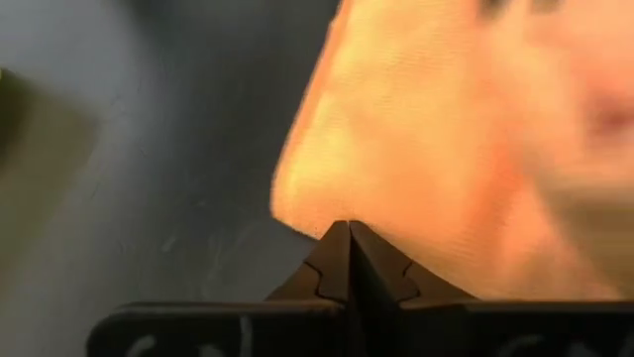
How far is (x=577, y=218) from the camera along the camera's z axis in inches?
4.16

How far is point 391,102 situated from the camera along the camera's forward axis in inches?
5.30

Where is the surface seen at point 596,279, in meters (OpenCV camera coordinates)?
(0.088, 0.031, 0.101)

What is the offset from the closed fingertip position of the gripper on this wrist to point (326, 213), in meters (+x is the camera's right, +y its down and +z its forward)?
(-0.008, -0.007, 0.015)

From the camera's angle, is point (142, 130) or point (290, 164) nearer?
point (290, 164)

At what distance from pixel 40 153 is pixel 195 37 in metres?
0.11

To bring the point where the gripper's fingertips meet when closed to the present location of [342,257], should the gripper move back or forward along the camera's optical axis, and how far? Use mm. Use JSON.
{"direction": "back", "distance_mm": 32}

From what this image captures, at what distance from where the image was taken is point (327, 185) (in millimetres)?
128

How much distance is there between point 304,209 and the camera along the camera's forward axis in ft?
0.42

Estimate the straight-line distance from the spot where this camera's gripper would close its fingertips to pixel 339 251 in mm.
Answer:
30

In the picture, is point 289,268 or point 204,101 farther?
point 204,101

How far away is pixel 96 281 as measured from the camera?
14.1 cm

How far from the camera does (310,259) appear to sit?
0.250ft

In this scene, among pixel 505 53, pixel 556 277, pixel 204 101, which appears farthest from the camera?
pixel 204 101

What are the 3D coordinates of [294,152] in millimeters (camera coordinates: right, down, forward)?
(-11, -12, 136)

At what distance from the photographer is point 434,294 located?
0.06 metres

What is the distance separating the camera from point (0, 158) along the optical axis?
0.604 feet

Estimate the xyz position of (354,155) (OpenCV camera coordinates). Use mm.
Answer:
(14, -11, 130)

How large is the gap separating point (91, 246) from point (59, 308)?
0.03m

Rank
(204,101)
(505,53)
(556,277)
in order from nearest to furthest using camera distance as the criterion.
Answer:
(556,277)
(505,53)
(204,101)

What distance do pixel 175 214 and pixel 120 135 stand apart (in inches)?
2.47

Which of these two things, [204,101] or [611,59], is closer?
[611,59]

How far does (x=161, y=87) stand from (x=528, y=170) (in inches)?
7.05

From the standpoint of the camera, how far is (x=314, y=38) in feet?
0.54

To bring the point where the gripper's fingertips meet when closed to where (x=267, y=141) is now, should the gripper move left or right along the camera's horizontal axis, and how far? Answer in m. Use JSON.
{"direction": "left", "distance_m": 0.034}

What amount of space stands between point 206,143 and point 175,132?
0.02 metres

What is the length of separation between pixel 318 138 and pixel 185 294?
0.274ft
